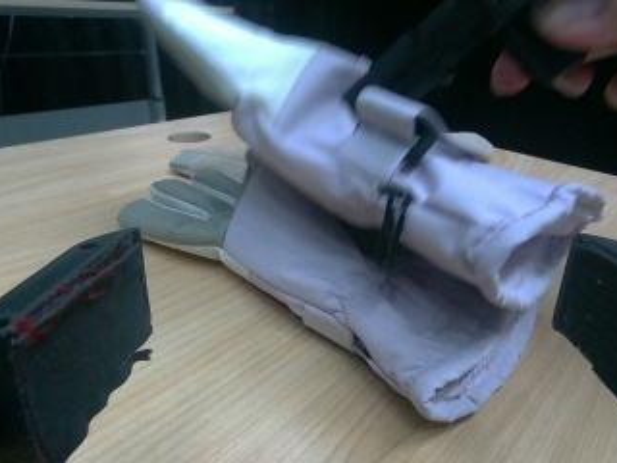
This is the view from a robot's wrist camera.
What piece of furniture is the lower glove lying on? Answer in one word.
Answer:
Table
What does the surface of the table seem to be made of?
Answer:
It seems to be made of light wood or a wood-look laminate.
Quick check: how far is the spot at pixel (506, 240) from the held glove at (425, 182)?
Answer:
~38 millimeters
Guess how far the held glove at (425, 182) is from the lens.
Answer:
~160 millimeters
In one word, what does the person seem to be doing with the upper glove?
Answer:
Lifting
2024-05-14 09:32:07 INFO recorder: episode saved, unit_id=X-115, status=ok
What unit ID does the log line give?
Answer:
The unit ID in the log line is X-115.
